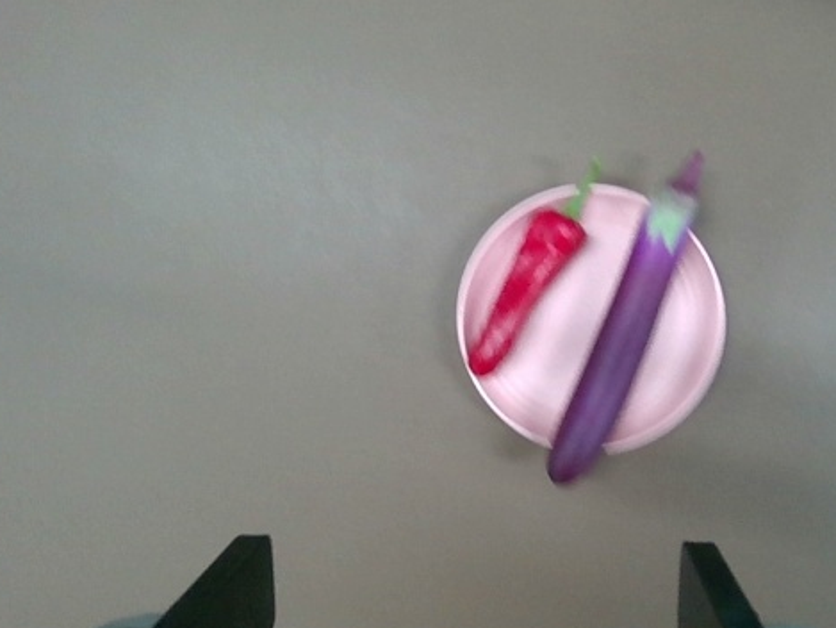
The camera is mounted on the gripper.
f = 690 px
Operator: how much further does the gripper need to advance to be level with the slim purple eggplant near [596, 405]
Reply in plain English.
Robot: Approx. 32.6 cm.
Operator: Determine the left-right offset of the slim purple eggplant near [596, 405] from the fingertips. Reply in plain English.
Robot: My estimate is 6.3 cm right.
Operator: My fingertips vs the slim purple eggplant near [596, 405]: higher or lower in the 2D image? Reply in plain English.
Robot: The fingertips are lower in the 2D image.
